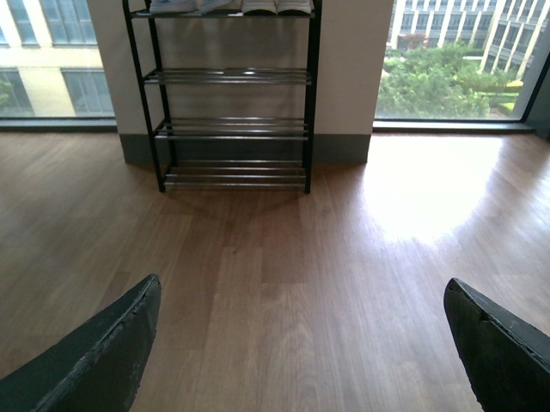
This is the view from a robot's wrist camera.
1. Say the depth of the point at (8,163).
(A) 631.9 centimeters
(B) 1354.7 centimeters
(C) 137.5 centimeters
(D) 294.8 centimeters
C
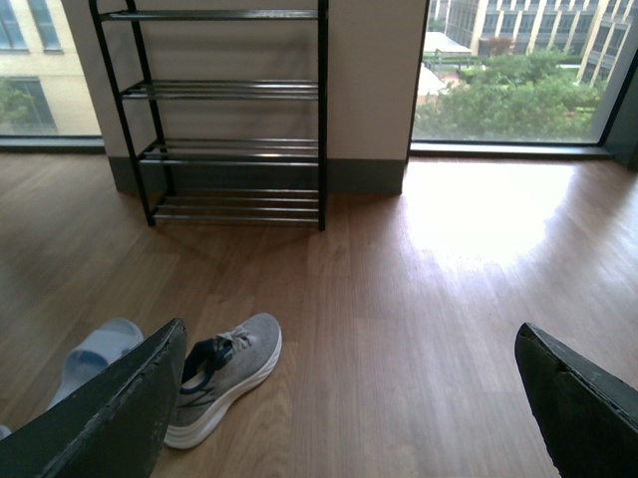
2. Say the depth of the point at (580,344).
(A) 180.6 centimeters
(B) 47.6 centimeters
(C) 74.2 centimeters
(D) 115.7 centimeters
C
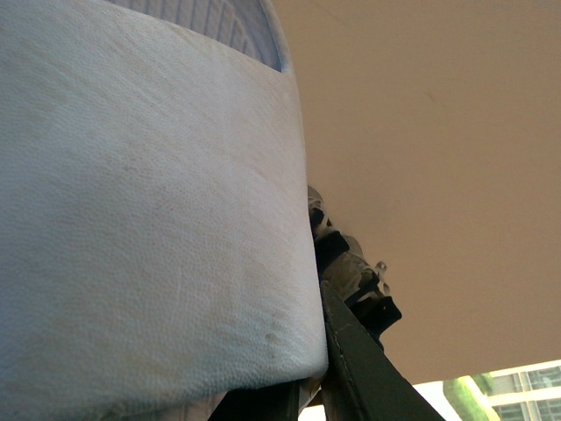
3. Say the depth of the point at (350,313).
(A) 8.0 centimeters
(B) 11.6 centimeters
A
